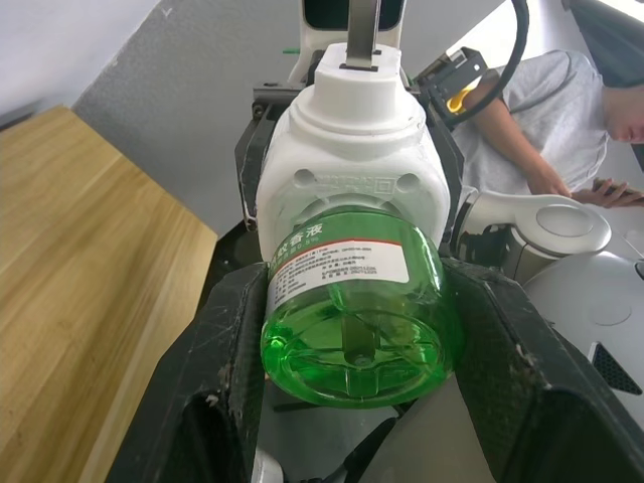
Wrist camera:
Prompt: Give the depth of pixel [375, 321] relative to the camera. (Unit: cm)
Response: Approx. 7.3 centimetres

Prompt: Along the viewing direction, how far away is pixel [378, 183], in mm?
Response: Approx. 95 millimetres

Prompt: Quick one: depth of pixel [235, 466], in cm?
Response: Approx. 6.3 centimetres

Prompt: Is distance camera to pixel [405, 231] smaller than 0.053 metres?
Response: No

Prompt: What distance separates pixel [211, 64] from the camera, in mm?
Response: Approx. 585 millimetres

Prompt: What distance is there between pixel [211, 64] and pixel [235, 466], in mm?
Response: Approx. 617 millimetres

